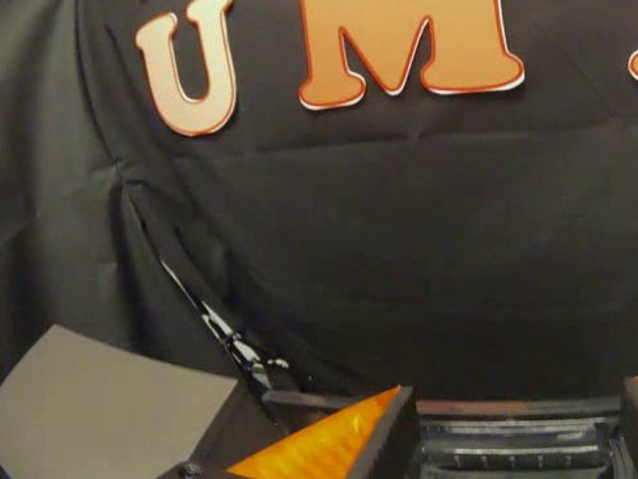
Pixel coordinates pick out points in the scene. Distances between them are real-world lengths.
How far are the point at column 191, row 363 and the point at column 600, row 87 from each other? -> ~141.3 centimetres
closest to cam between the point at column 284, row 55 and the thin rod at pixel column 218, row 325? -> The point at column 284, row 55
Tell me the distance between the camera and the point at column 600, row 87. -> ~47.4 centimetres
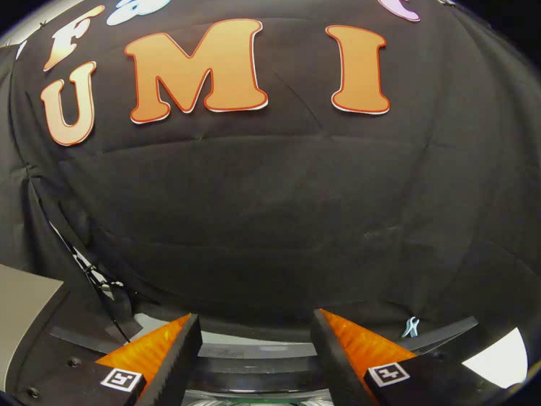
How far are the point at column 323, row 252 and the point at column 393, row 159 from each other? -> ~38.7 centimetres
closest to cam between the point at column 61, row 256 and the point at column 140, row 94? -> The point at column 140, row 94
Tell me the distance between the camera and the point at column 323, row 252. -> ~71.1 centimetres
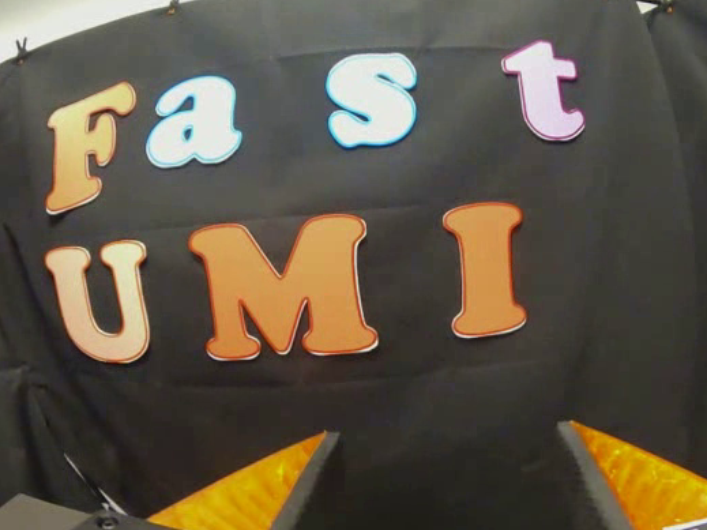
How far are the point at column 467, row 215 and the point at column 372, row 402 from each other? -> ~51.9 centimetres
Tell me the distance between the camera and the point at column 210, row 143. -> ~101.0 centimetres
